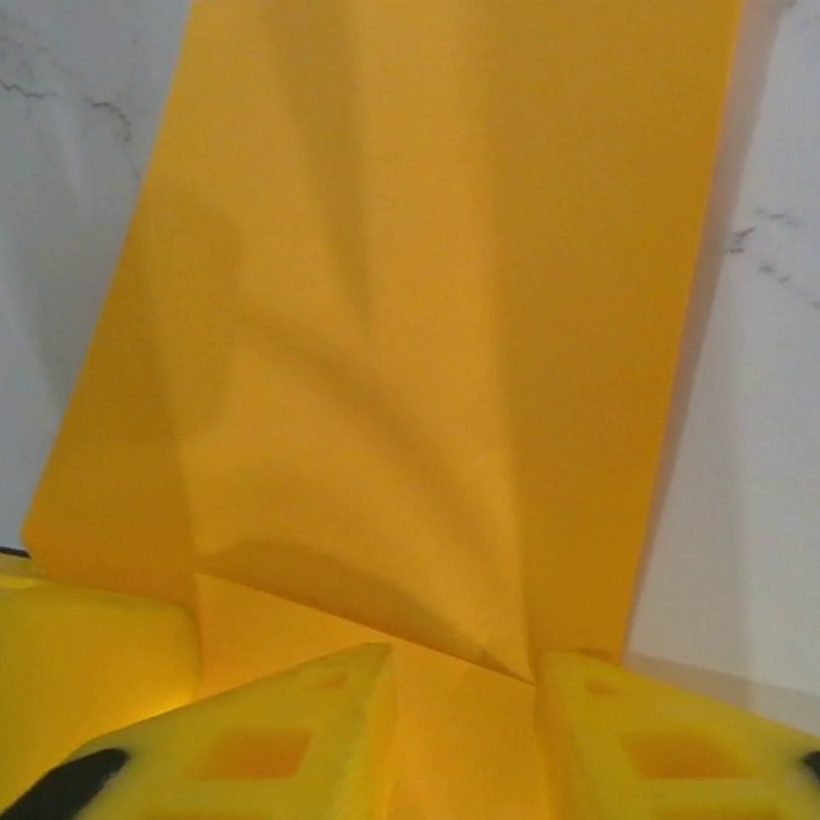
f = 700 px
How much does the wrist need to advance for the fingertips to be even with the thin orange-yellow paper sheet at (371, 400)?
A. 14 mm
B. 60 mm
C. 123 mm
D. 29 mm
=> D
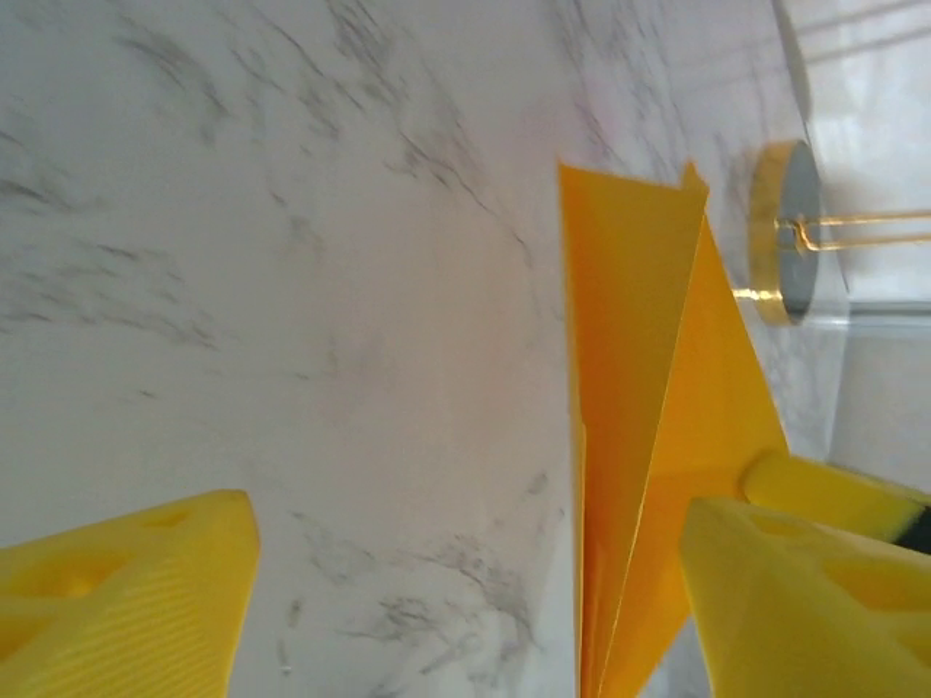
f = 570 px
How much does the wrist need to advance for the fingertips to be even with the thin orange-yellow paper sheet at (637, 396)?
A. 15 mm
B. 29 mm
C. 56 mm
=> C
